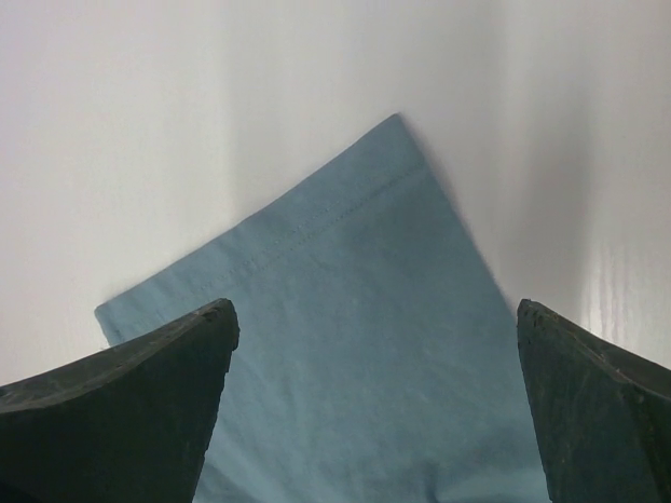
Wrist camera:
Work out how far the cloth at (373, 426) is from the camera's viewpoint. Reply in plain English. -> The depth is 209 mm.
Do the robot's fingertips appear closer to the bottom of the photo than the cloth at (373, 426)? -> No.
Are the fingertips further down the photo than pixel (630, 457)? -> No.
